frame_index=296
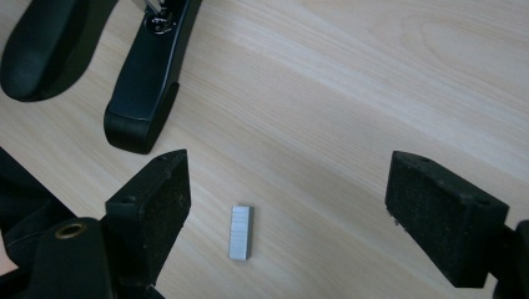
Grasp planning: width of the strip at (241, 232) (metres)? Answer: 0.014 meters.
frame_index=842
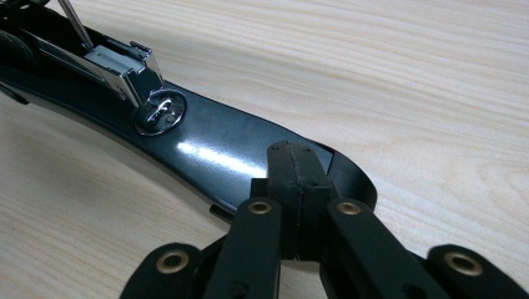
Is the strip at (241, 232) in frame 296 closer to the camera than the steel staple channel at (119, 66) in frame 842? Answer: No.
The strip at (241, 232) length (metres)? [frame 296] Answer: 0.035 meters.
